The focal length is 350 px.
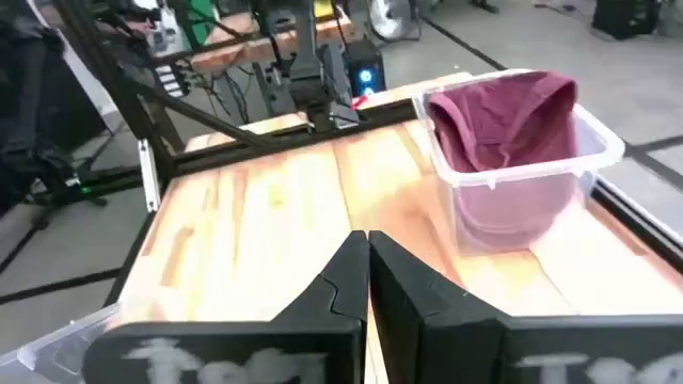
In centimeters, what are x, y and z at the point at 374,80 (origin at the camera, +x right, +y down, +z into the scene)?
(24.0, -75.9, 240.3)

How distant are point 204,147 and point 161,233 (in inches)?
10.46

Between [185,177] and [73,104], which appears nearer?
[185,177]

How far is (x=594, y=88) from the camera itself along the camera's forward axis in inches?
91.16

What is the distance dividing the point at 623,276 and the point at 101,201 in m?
2.856

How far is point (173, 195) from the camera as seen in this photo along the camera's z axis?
735 mm

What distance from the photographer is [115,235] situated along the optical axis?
6.921ft

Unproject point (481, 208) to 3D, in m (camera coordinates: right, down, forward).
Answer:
(0.164, 0.021, 0.400)

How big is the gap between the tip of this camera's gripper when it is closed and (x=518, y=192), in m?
0.325

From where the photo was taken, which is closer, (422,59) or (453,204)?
(453,204)

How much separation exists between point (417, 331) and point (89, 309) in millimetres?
2110

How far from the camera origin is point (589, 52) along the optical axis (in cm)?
272.9

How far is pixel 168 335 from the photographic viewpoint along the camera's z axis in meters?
0.034

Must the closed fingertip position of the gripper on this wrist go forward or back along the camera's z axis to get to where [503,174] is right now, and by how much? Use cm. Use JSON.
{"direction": "forward", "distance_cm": 24.6}

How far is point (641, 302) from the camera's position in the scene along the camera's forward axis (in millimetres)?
375

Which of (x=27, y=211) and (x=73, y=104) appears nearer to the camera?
(x=27, y=211)

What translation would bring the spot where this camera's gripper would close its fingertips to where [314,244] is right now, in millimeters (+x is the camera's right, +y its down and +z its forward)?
(-49, 66, 436)

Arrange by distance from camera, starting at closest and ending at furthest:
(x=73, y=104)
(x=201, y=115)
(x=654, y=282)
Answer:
(x=654, y=282) → (x=201, y=115) → (x=73, y=104)

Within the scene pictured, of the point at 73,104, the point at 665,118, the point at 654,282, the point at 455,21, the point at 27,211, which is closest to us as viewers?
the point at 654,282

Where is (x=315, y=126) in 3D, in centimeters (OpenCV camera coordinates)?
(-5.3, -14.2, 77.3)

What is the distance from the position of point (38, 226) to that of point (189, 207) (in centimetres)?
240.3

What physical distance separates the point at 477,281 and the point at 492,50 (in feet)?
10.729

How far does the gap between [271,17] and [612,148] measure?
5.897 feet

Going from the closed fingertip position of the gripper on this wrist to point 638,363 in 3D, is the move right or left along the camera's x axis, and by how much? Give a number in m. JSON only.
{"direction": "right", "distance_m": 0.021}

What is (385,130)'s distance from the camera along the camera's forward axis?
767mm

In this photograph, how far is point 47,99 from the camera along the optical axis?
2378 millimetres

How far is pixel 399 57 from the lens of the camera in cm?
347.8
